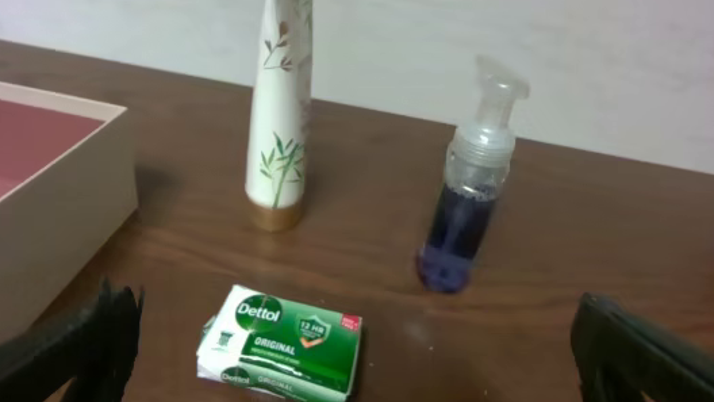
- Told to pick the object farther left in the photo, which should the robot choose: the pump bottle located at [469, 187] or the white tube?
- the white tube
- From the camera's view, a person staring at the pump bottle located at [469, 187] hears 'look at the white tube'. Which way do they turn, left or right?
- left
